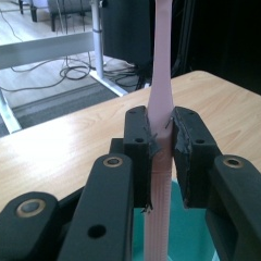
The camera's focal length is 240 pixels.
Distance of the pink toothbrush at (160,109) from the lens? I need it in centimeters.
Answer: The camera is 10.3 cm from the pink toothbrush at (160,109).
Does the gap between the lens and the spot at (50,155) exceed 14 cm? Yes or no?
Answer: Yes
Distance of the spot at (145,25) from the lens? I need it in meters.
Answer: 1.538 m, roughly.
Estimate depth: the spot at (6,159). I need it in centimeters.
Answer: Approximately 33.6 cm.
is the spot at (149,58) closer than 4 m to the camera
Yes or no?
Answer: Yes
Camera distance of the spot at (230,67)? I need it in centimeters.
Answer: Looks like 88.9 cm.
